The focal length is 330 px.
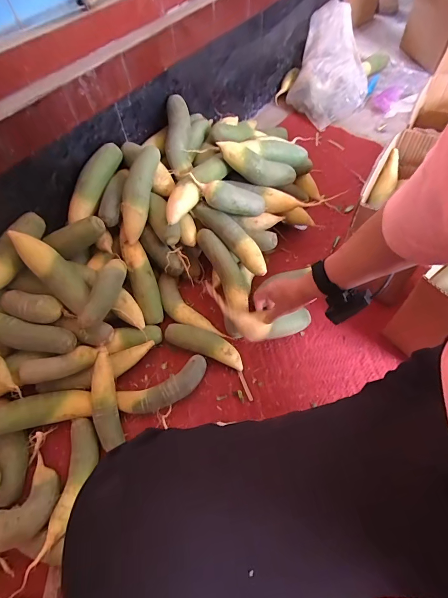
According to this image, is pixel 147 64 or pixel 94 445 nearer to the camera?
pixel 94 445

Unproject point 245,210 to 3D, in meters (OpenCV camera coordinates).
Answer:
(0.048, -0.202, 0.750)

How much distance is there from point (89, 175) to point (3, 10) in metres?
0.31

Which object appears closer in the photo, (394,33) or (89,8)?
(89,8)

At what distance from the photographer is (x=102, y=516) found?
0.21 metres

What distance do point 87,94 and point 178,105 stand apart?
23.8cm

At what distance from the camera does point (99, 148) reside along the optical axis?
75.1 centimetres

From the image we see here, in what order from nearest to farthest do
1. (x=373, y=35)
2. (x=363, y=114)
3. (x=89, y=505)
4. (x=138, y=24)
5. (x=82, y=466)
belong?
(x=89, y=505), (x=82, y=466), (x=138, y=24), (x=363, y=114), (x=373, y=35)

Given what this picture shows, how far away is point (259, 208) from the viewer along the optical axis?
2.490 ft

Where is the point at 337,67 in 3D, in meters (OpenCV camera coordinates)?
(0.426, -0.867, 1.235)

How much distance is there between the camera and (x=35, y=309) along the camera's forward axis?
24.86 inches

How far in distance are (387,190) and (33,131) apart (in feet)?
2.45

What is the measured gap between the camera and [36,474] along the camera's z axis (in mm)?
590

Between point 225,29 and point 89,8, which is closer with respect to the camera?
point 89,8

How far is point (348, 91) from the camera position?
3.855 ft

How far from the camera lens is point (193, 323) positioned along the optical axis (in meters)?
0.74

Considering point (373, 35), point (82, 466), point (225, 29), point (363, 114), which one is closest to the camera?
point (82, 466)

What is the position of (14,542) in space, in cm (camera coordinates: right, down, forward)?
(-31.0, 36.0, 48.7)

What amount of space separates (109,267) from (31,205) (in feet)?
0.78

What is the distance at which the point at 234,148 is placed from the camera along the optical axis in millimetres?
754

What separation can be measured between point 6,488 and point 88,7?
3.024 ft

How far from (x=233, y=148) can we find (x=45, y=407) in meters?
0.67

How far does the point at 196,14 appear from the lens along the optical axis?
0.77 meters
